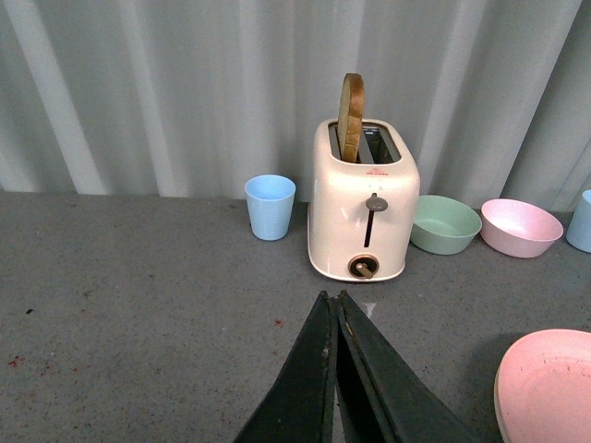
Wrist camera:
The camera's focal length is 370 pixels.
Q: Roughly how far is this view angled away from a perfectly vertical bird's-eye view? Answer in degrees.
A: 57
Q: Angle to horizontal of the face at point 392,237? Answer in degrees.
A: 89
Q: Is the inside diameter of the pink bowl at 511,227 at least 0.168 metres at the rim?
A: No
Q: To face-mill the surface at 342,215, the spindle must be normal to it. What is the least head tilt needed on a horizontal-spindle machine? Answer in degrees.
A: 0
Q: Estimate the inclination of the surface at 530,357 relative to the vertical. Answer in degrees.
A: 41
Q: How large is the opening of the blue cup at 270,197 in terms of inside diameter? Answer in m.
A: 0.070
